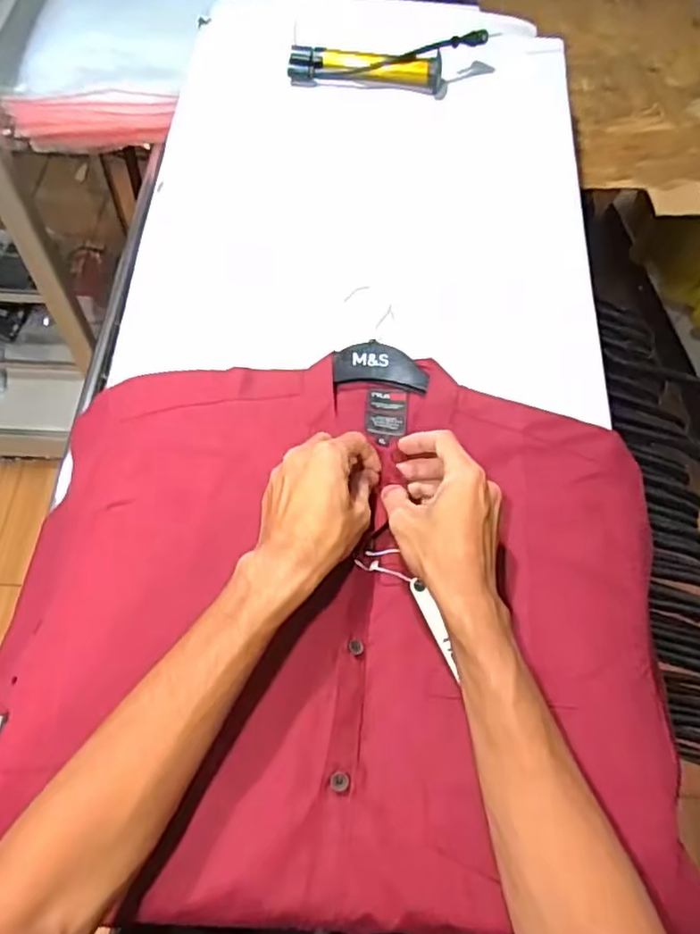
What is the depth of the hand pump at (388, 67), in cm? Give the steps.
Endpoints: (288, 60), (485, 44)
True size: about 24.1 cm
Apparent size = sqrt((485 - 288)^2 + (60 - 44)^2) = 198 px
Focal length: about 640 px
Depth = focal length * true size / apparent size = 640 * 24.1 / 198 = 77.9 cm
